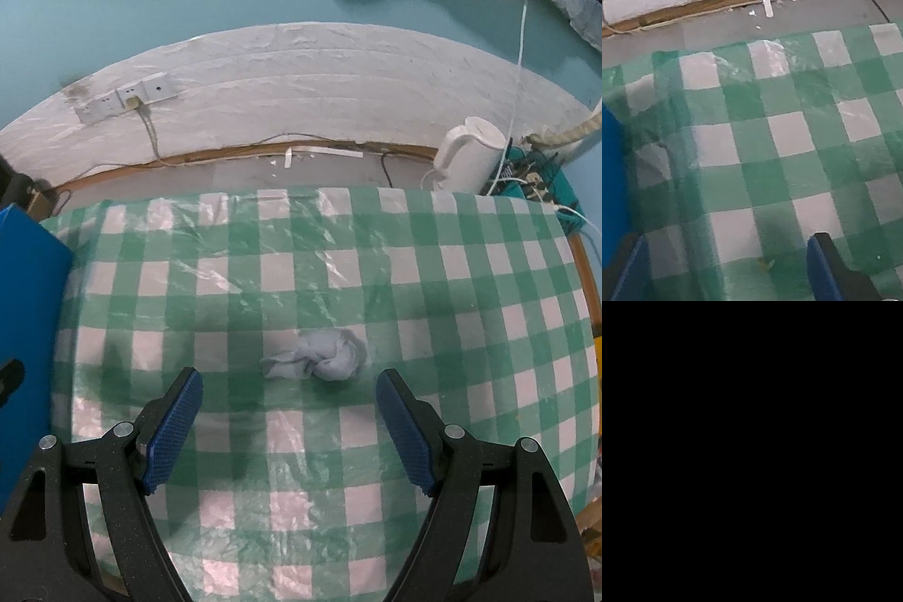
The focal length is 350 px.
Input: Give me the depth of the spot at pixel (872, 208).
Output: It's roughly 24.8 cm from the lens.
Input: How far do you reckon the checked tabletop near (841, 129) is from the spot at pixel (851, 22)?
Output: Approximately 64.0 cm.
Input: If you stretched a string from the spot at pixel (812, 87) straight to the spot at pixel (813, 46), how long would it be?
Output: 3.8 cm or so.
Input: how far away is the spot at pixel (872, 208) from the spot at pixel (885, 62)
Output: The distance is about 13.3 cm.
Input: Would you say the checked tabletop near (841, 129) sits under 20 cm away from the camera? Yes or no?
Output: no
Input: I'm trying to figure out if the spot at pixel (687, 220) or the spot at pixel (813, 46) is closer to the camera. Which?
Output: The spot at pixel (687, 220) sits closer.
